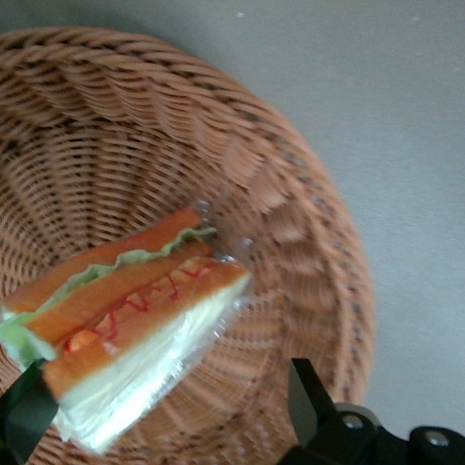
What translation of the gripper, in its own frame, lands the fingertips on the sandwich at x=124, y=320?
1.9 centimetres to the left / 2.3 centimetres up / 1.0 centimetres back
